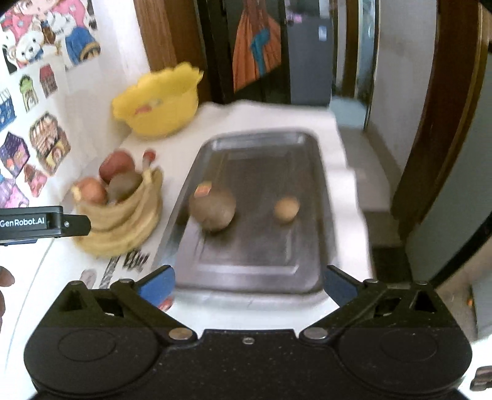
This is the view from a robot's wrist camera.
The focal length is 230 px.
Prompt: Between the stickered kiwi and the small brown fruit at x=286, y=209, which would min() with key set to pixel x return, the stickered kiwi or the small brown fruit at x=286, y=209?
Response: The stickered kiwi.

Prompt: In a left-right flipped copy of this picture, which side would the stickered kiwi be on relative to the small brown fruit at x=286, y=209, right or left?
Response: Right.

